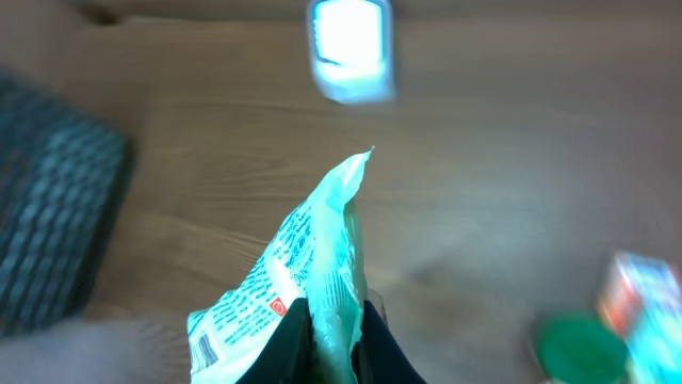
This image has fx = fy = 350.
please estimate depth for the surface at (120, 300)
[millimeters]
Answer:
575 millimeters.
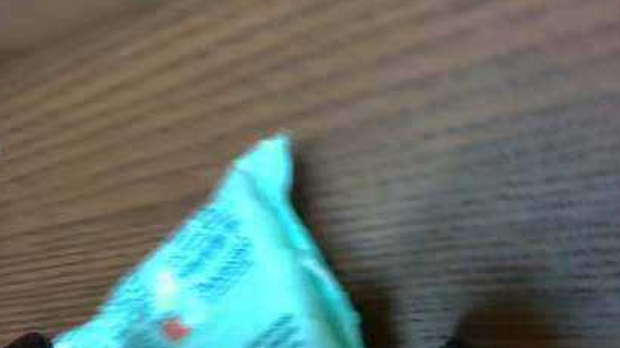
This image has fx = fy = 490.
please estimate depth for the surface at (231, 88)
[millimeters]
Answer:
157 millimeters.
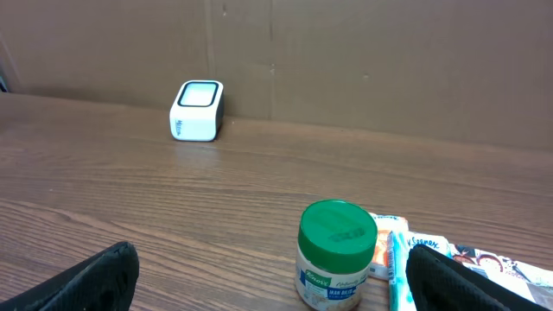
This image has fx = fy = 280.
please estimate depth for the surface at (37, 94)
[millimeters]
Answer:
830 millimeters.
